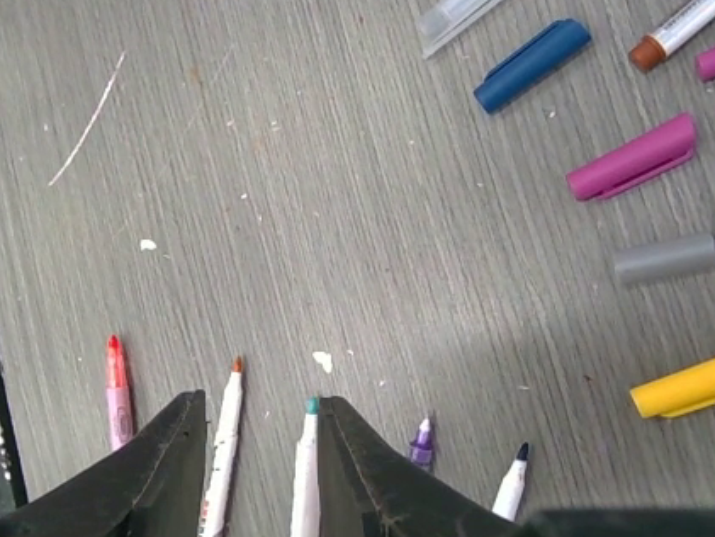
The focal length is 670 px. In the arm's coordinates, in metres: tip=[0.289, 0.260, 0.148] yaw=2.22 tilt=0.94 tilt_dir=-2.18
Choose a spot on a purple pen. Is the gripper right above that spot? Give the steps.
Purple pen: at (423, 439)
Spot straight below the gripper: (396, 372)
Gap right in the image ≈ 0.011 m
Gap up in the image ≈ -0.026 m
Image right, in the arm's axes = (cos(yaw), sin(yaw)) = (cos(2.22), sin(2.22)) = (-0.605, 0.797)
Image up, in the arm's axes = (-sin(yaw), cos(yaw)) = (-0.797, -0.605)
Move = gap right * image right + gap up * image up = 0.011 * (-0.605, 0.797) + (-0.026) * (-0.797, -0.605) = (0.014, 0.024) m
New position = tip + move = (0.289, 0.260) + (0.014, 0.024) = (0.303, 0.284) m
Distance to move = sqrt(0.014^2 + 0.024^2) = 0.028 m
Lined up (within 0.02 m)? 0.028 >= 0.02, so no
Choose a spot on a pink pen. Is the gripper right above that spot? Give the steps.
Pink pen: at (118, 396)
Spot straight below the gripper: (396, 372)
Gap right in the image ≈ -0.138 m
Gap up in the image ≈ -0.015 m
Image right, in the arm's axes = (cos(yaw), sin(yaw)) = (cos(2.22), sin(2.22)) = (-0.605, 0.797)
Image up, in the arm's axes = (-sin(yaw), cos(yaw)) = (-0.797, -0.605)
Move = gap right * image right + gap up * image up = -0.138 * (-0.605, 0.797) + (-0.015) * (-0.797, -0.605) = (0.095, -0.101) m
New position = tip + move = (0.289, 0.260) + (0.095, -0.101) = (0.384, 0.159) m
Distance to move = sqrt(0.095^2 + (-0.101)^2) = 0.139 m
Lined up (within 0.02 m)? 0.139 >= 0.02, so no
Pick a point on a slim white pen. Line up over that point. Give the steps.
Slim white pen: at (510, 491)
Spot straight below the gripper: (396, 372)
Gap right in the image ≈ 0.045 m
Gap up in the image ≈ -0.044 m
Image right, in the arm's axes = (cos(yaw), sin(yaw)) = (cos(2.22), sin(2.22)) = (-0.605, 0.797)
Image up, in the arm's axes = (-sin(yaw), cos(yaw)) = (-0.797, -0.605)
Move = gap right * image right + gap up * image up = 0.045 * (-0.605, 0.797) + (-0.044) * (-0.797, -0.605) = (0.008, 0.062) m
New position = tip + move = (0.289, 0.260) + (0.008, 0.062) = (0.297, 0.322) m
Distance to move = sqrt(0.008^2 + 0.062^2) = 0.063 m
Already lined up (within 0.02 m)? 0.063 >= 0.02, so no
